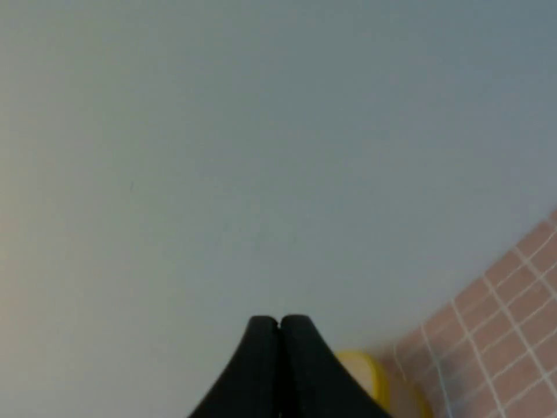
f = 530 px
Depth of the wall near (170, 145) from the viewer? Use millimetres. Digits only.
600

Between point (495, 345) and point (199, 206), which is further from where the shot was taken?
point (199, 206)

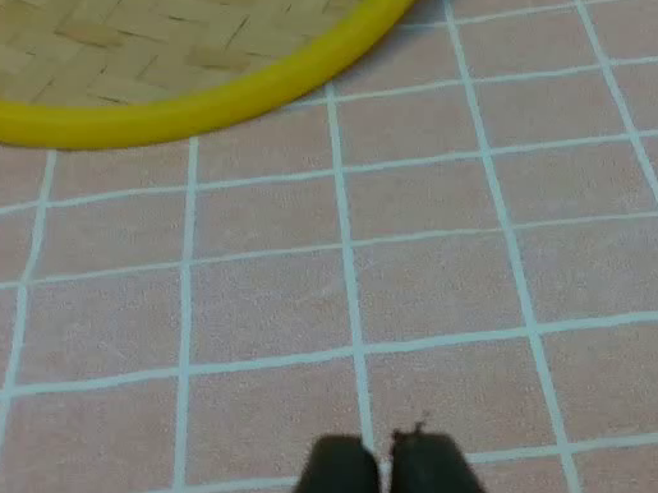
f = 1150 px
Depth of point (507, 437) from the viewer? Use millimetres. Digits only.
285

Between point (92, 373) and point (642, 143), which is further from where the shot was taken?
point (642, 143)

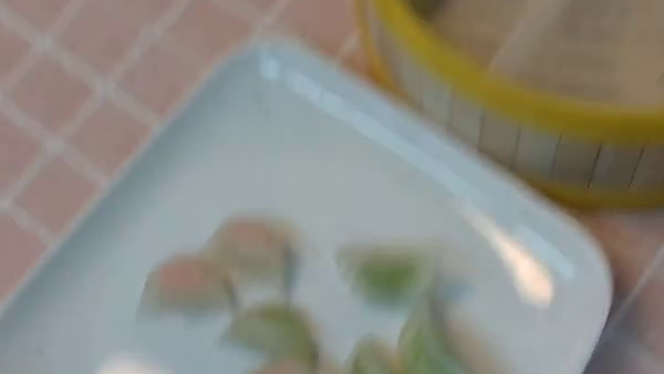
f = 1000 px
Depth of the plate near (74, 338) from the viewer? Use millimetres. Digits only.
481

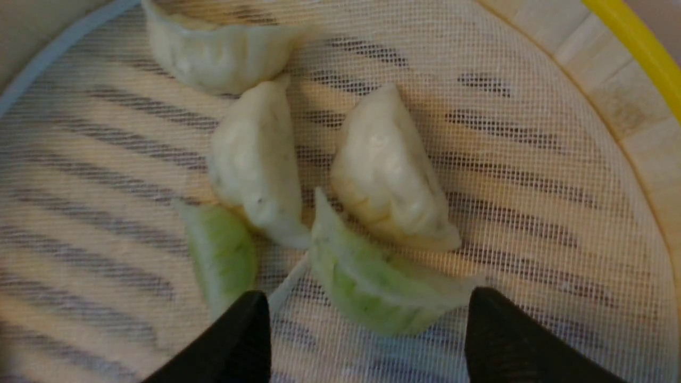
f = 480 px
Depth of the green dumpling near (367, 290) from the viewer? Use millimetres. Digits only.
142

